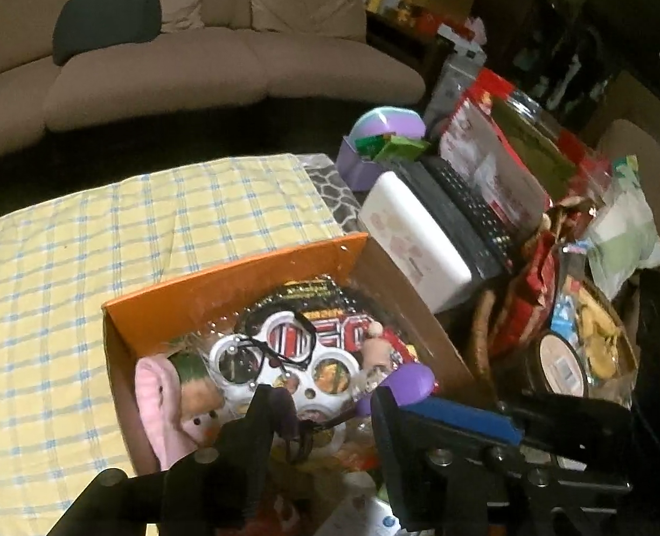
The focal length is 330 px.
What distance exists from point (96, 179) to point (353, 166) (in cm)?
73.3

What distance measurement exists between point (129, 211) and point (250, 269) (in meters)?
0.225

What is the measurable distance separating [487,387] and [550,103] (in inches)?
109.22

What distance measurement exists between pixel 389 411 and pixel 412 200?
0.305 m

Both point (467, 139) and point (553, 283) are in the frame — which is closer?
point (553, 283)

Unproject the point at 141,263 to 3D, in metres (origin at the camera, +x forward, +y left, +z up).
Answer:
(0.322, 0.205, 0.010)

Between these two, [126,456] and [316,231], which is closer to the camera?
[126,456]

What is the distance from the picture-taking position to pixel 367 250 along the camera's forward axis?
0.314 m

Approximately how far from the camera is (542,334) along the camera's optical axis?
28.3 centimetres

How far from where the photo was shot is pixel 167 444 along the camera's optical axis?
0.180 metres

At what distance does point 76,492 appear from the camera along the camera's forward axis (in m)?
0.169

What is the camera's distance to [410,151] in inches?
17.77

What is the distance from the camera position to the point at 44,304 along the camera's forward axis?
258 millimetres

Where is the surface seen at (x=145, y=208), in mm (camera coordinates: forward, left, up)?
(367, 230, 80)

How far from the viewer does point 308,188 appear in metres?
0.470

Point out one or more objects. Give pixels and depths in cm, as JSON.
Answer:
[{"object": "white blister pack", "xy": [278, 364], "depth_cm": 23.4}, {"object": "white case", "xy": [413, 241], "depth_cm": 35.9}, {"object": "black keyboard", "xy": [473, 208], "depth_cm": 36.5}, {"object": "orange cardboard box", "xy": [236, 283], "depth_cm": 25.7}, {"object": "pink plush", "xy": [160, 402], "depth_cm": 19.7}, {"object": "yellow checked cloth", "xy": [63, 283], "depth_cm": 28.0}]

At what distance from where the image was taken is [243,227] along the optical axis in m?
0.392

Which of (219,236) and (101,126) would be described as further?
(101,126)
